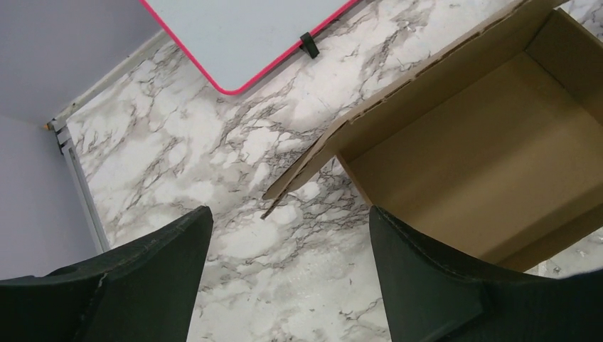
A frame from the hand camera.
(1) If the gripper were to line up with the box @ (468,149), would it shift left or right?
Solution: Looks like right.
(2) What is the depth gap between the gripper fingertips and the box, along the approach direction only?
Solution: Roughly 16.1 centimeters.
